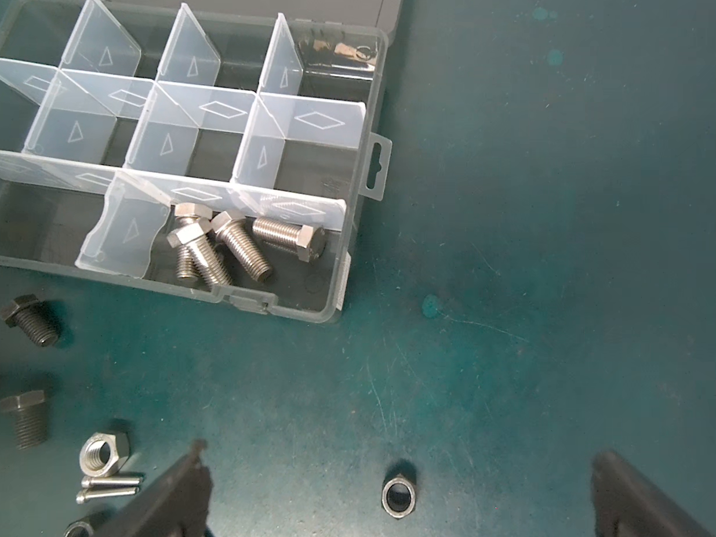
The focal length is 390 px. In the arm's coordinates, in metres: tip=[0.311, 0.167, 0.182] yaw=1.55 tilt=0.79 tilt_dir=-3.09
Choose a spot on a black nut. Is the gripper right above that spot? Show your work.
Black nut: pixel (400, 497)
Spot straight below the gripper: (414, 421)
Gap right in the picture ≈ -0.010 m
Gap up in the picture ≈ -0.042 m
Picture right, in the arm's axes = (cos(yaw), sin(yaw)) = (cos(1.55), sin(1.55)) = (0.021, 1.000)
Picture up, in the arm's axes = (-sin(yaw), cos(yaw)) = (-1.000, 0.021)
Move = gap right × picture right + gap up × picture up = -0.010 × (0.021, 1.000) + (-0.042) × (-1.000, 0.021) = (0.042, -0.011) m
Goal = tip + move = (0.311, 0.167) + (0.042, -0.011) = (0.353, 0.156) m
Length of the move = √(0.042² + (-0.011)²) = 0.043 m
Lined up (within 0.02 m)? 0.043 ≥ 0.02, so no
